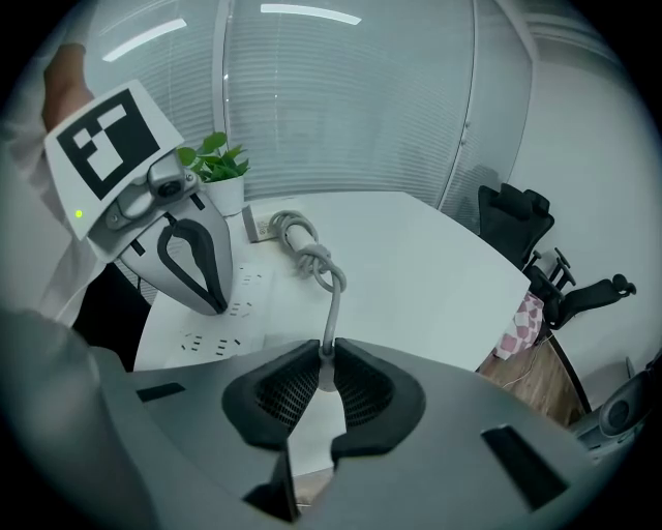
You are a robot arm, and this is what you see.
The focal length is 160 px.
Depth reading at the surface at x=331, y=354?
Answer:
9.8 cm from the camera.
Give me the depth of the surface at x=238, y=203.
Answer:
Somewhere near 37.1 cm.
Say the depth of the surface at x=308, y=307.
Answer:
Roughly 19.3 cm from the viewpoint.
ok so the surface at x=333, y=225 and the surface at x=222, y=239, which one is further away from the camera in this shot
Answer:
I think the surface at x=333, y=225.
